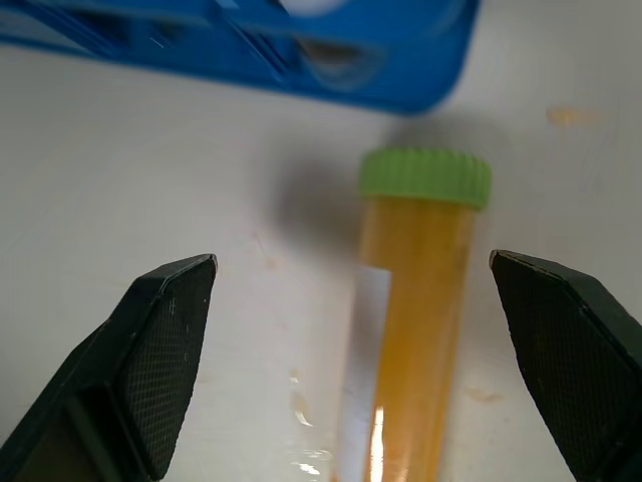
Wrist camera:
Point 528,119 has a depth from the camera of 0.118 meters.
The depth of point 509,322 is 0.090 meters.
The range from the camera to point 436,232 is 0.104 meters.
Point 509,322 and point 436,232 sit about 0.028 meters from each other.
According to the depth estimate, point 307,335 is 0.136 meters from the camera.
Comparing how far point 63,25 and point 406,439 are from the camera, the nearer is point 406,439.
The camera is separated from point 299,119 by 0.137 meters.
